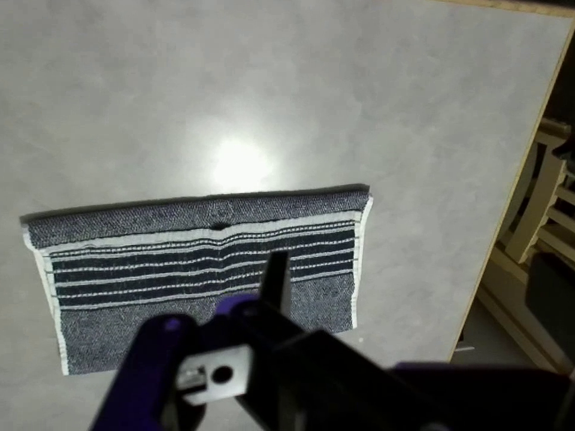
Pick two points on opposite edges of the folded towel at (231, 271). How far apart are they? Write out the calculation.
Actual size ≈ 40.9 cm
Endpoints: (46, 295), (361, 255)
Apparent size = √((361 − 46)² + (295 − 255)²) = 318 px
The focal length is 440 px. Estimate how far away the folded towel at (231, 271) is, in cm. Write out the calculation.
Distance from the camera = focal length × actual size / apparent size = 440 × 40.9 / 318 = 56.6 cm
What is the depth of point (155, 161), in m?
0.504
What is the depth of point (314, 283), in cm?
64.7
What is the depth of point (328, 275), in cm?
64.7
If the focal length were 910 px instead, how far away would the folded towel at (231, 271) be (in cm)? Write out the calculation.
Distance from the camera = focal length × actual size / apparent size = 910 × 40.9 / 318 = 117.0 cm
